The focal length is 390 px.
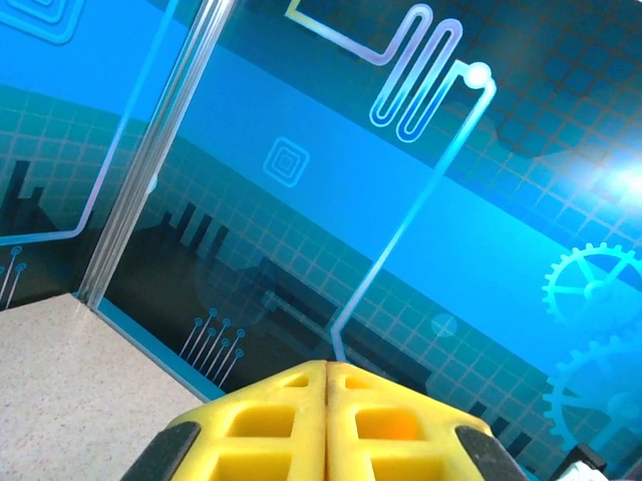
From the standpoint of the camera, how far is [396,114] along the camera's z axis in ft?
2.144

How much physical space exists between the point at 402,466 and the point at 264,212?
70.6 cm

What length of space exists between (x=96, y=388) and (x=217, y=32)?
2.192 ft

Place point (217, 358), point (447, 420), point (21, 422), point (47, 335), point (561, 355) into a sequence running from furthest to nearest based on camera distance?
point (217, 358) > point (47, 335) > point (561, 355) > point (21, 422) > point (447, 420)

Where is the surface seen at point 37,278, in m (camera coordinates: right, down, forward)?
(-0.541, 0.073, 0.738)

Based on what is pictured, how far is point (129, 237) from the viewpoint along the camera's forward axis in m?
0.847

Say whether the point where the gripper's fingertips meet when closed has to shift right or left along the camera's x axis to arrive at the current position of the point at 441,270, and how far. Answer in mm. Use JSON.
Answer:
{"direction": "right", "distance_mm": 205}

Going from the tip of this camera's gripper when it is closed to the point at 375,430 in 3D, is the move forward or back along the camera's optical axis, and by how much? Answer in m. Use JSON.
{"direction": "back", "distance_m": 0.021}

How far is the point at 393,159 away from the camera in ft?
2.182

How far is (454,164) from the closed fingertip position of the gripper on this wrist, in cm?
60.7

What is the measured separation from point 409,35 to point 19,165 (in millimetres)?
642

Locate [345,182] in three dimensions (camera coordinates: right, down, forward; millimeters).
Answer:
(44, -101, 695)

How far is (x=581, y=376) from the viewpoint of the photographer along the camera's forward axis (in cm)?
62.4

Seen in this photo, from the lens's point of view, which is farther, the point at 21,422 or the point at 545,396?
the point at 545,396

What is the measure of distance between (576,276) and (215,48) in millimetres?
742

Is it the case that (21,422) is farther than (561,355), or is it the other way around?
(561,355)

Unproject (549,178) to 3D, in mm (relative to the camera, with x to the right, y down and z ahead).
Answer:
(354, -95, 601)

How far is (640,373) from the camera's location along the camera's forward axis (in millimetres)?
600

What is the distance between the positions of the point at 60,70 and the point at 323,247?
1.601ft

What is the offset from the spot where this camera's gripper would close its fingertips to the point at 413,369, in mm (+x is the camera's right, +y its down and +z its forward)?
(166, 199, 610)

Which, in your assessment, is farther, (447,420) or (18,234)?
(18,234)

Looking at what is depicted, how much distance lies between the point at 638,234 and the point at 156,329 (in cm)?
90.4

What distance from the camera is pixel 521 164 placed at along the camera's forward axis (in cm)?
60.9

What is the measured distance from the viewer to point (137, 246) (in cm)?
84.4

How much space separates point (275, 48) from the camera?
699mm

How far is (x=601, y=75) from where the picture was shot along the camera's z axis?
0.564 metres

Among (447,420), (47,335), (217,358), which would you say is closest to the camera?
(447,420)
